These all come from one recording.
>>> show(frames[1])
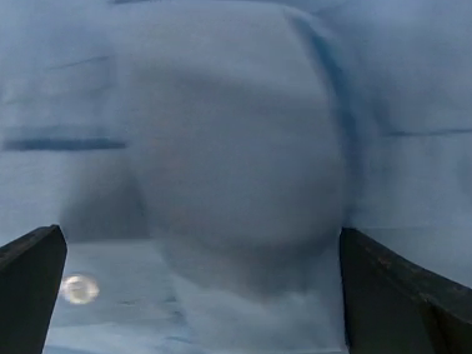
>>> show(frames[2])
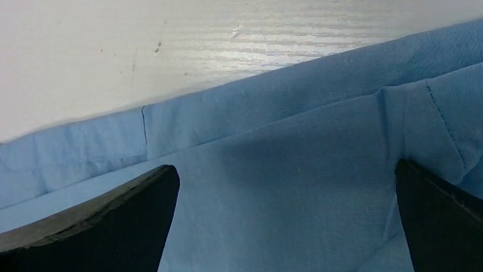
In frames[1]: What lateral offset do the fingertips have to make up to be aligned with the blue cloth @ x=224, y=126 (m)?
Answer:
0.009 metres right
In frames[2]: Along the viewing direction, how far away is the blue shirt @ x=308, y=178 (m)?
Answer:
0.167 metres
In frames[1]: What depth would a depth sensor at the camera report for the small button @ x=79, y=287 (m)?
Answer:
0.182 metres
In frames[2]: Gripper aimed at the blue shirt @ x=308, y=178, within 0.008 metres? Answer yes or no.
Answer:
No
